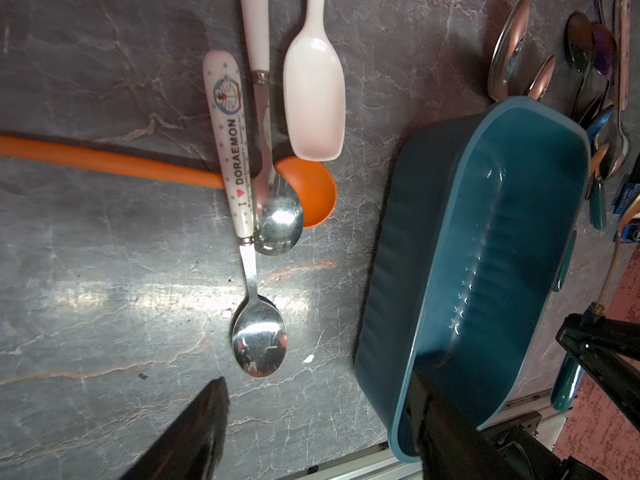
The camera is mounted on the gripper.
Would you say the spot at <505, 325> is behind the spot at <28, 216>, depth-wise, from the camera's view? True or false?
True.
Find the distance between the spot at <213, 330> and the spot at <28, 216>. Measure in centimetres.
Roughly 10.2 cm.
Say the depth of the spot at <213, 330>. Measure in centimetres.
Roughly 17.0 cm.
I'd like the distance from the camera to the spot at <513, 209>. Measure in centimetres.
Roughly 25.4 cm.
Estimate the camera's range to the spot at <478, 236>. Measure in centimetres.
Roughly 27.0 cm.
